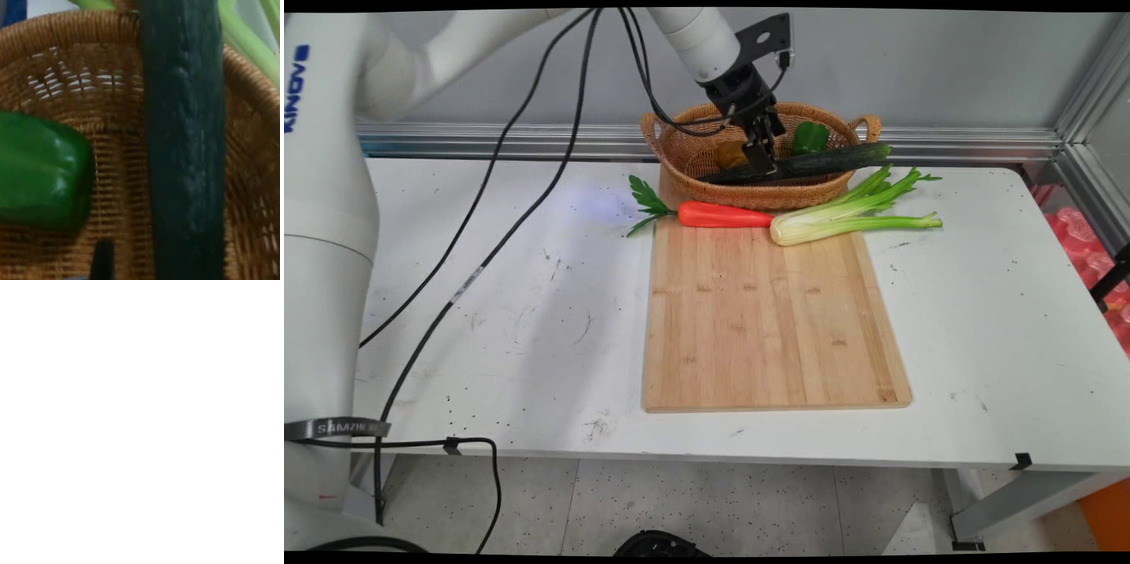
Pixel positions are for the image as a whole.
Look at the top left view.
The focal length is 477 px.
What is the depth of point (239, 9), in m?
0.34
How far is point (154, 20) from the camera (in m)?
0.23
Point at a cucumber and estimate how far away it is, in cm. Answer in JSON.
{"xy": [185, 137], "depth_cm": 23.1}
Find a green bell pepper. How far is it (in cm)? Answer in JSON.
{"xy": [20, 169], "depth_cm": 26.6}
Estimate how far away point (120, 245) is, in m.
0.31
